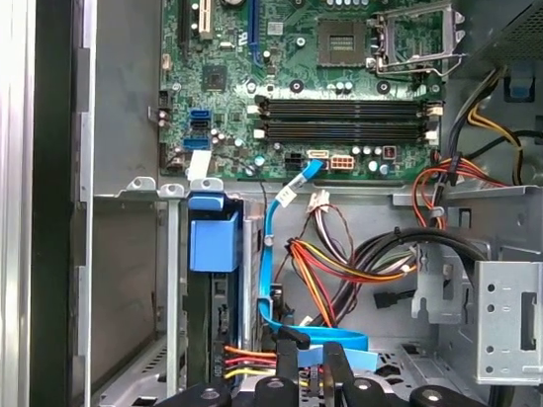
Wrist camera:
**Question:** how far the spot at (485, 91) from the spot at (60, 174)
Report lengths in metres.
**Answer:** Roughly 0.308 m

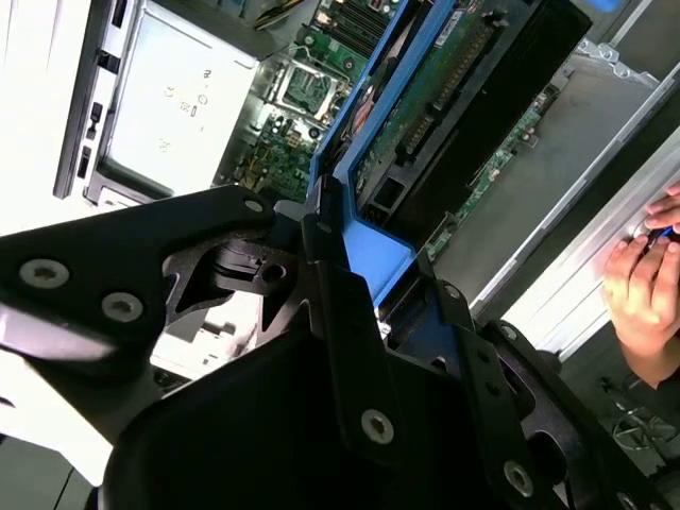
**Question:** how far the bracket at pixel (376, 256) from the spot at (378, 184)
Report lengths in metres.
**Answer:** Roughly 0.023 m

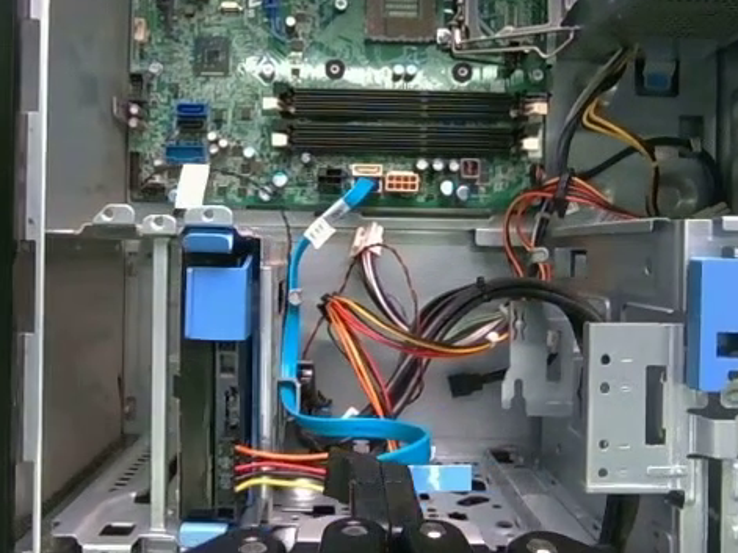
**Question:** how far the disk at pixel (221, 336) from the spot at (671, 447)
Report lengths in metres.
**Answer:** Roughly 0.165 m

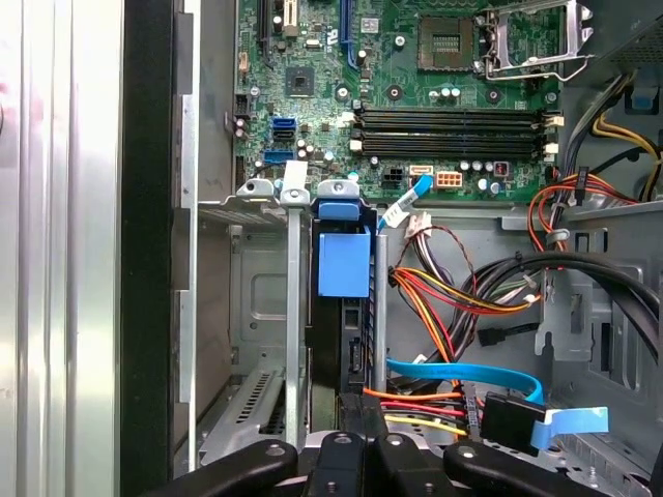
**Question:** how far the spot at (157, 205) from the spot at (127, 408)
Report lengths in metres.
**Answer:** Roughly 0.078 m

